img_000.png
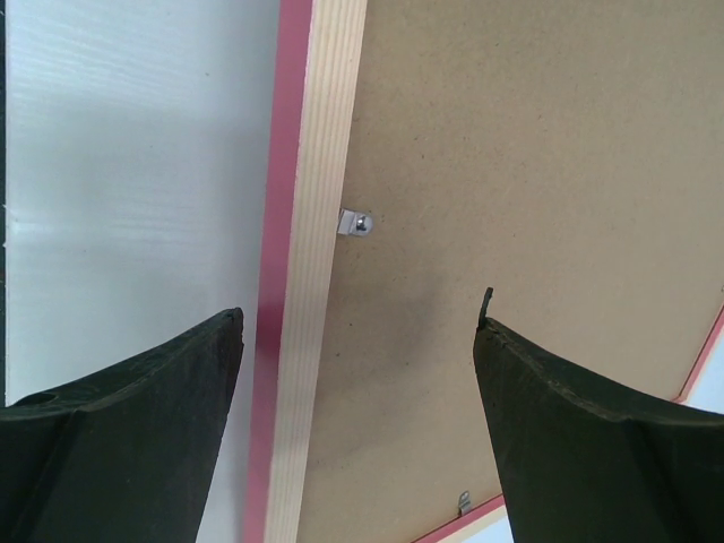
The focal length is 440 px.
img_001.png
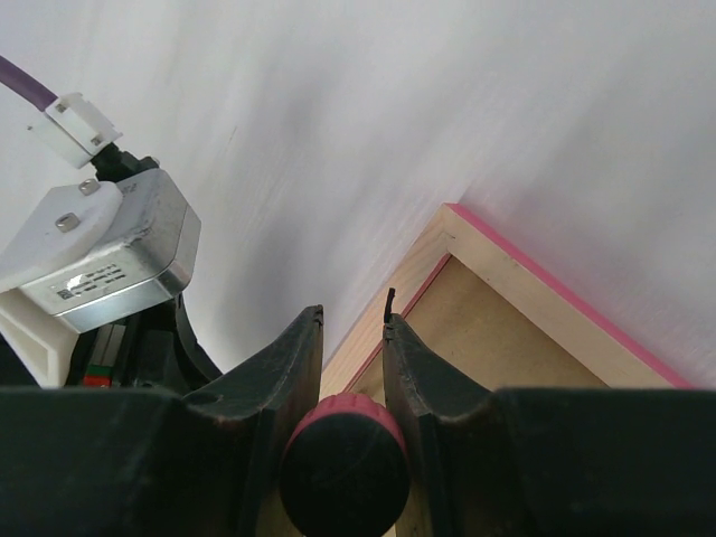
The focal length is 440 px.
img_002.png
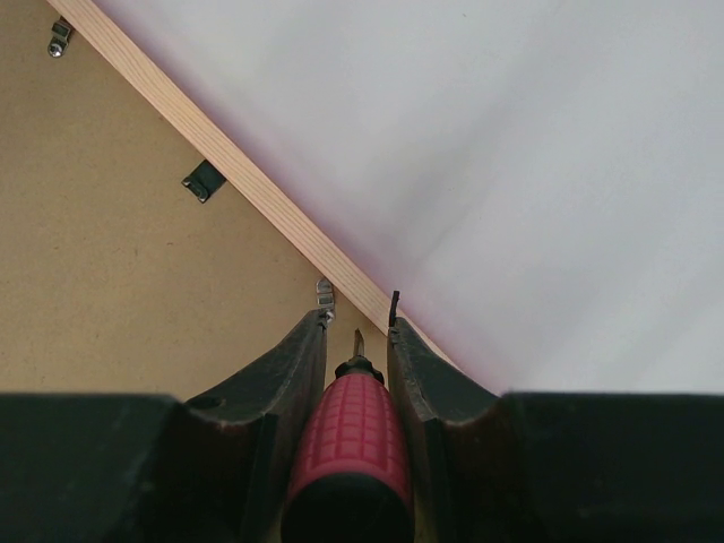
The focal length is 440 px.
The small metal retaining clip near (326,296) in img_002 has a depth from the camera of 8.8 in.
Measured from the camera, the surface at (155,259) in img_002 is 8.6 in away.
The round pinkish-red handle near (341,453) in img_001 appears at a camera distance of 3.0 in.
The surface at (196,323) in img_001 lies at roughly 11.7 in from the camera.
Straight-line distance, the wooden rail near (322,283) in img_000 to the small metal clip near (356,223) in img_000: 1.1 in.
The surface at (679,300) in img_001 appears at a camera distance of 5.9 in.
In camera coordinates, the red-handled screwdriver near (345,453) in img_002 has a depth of 3.2 in.
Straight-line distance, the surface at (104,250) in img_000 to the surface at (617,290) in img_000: 11.5 in.
